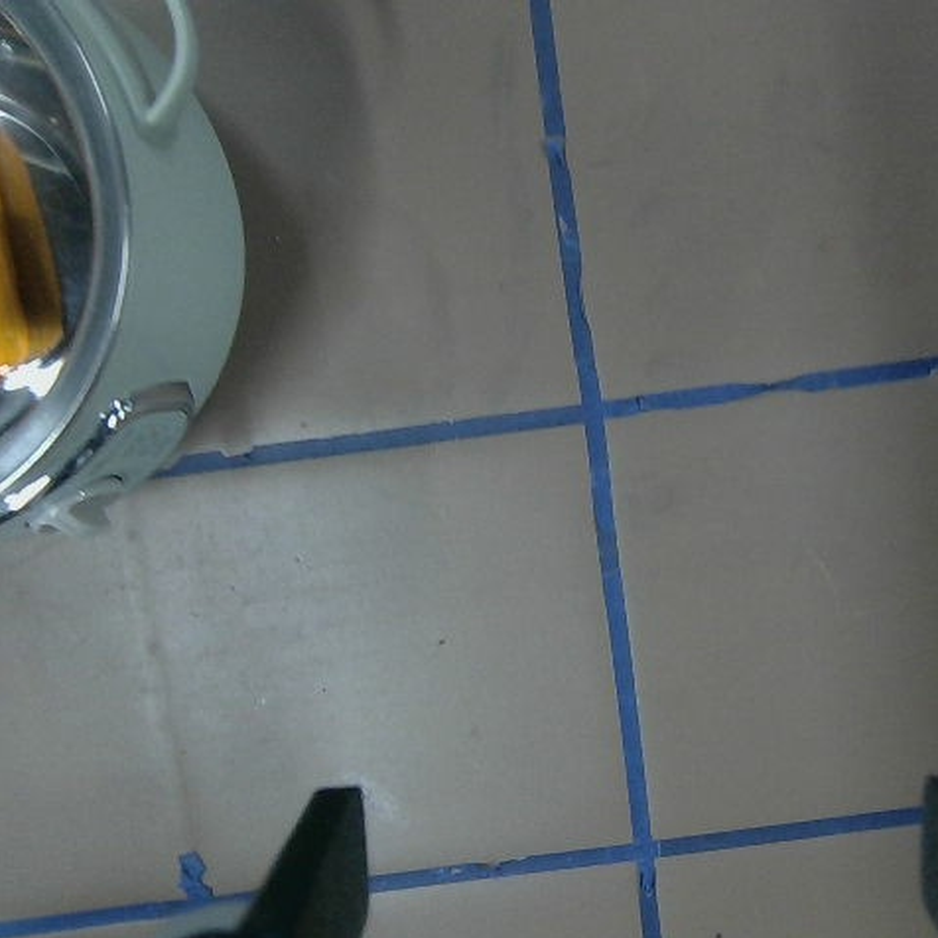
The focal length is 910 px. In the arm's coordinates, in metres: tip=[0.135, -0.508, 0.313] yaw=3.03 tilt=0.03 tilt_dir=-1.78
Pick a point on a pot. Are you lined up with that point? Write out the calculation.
Pot: at (182, 257)
Spot straight below the gripper: (594, 544)
Gap right in the picture ≈ -0.165 m
Gap up in the picture ≈ 0.132 m
Picture right, in the arm's axes = (cos(yaw), sin(yaw)) = (cos(3.03), sin(3.03)) = (-0.994, 0.111)
Picture up, in the arm's axes = (-sin(yaw), cos(yaw)) = (-0.111, -0.994)
Move = gap right × picture right + gap up × picture up = -0.165 × (-0.994, 0.111) + 0.132 × (-0.111, -0.994) = (0.149, -0.150) m
New position = tip + move = (0.135, -0.508) + (0.149, -0.150) = (0.284, -0.658) m
Length of the move = √(0.149² + (-0.150)²) = 0.211 m
Lined up (within 0.02 m)? 0.211 ≥ 0.02, so no
